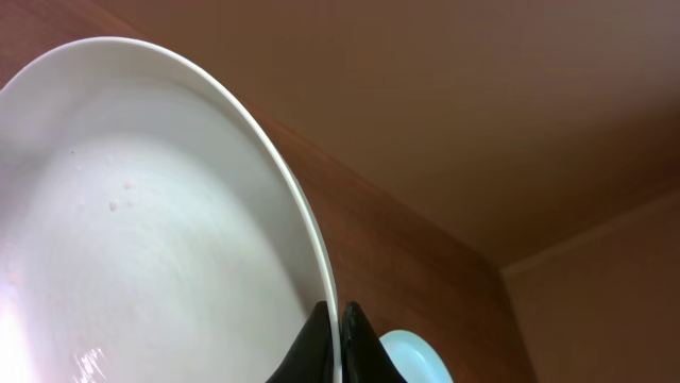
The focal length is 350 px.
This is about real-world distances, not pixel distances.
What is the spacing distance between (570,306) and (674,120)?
37.2 cm

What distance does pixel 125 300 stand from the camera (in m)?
0.135

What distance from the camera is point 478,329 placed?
647 mm

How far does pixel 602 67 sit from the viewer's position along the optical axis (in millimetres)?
497

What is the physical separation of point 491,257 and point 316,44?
634mm

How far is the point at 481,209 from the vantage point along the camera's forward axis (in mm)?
720

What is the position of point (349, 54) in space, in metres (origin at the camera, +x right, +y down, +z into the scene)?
(0.018, -0.202, 0.514)

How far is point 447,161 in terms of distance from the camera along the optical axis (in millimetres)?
640

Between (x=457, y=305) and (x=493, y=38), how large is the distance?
18.16 inches

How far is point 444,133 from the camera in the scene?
0.599m

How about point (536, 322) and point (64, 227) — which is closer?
point (64, 227)

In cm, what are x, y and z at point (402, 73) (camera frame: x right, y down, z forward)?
(10.0, -17.8, 52.8)

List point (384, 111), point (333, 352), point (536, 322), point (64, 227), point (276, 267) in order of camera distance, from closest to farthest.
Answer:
point (333, 352), point (276, 267), point (64, 227), point (384, 111), point (536, 322)

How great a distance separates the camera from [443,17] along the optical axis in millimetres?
468

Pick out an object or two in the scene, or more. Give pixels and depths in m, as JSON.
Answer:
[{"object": "white plate", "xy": [139, 234], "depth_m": 0.130}]

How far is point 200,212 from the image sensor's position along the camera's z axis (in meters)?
0.124

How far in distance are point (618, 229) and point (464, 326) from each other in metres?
0.360

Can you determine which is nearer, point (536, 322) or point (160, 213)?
point (160, 213)
